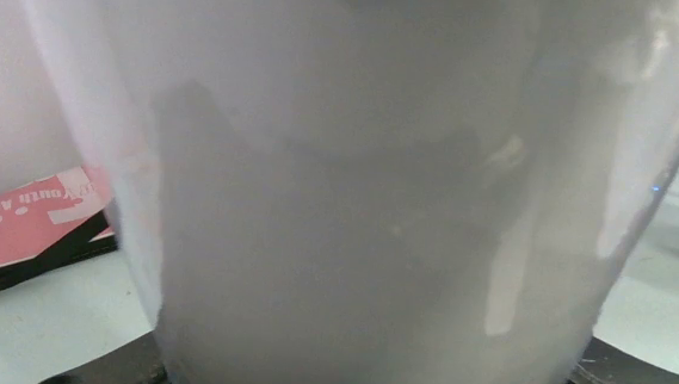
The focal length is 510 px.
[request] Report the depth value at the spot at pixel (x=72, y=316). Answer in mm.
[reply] 471 mm
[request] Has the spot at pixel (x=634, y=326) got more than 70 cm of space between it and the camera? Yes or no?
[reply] No
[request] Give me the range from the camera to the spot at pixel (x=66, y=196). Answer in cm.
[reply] 59.8 cm
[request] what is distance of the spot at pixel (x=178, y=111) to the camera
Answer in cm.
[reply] 4.9 cm
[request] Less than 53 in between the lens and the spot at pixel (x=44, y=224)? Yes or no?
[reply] Yes
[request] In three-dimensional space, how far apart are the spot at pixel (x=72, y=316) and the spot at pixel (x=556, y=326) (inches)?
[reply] 19.6 in
